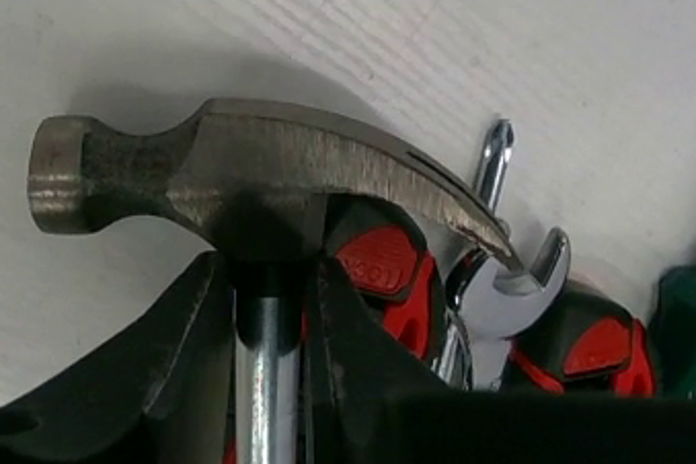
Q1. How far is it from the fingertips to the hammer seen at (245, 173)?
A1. about 2.4 centimeters

